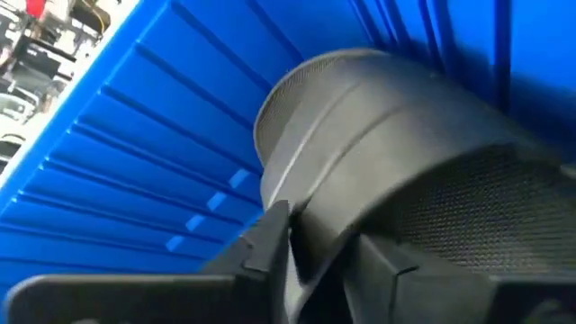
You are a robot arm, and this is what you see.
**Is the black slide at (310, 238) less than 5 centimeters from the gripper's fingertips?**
yes

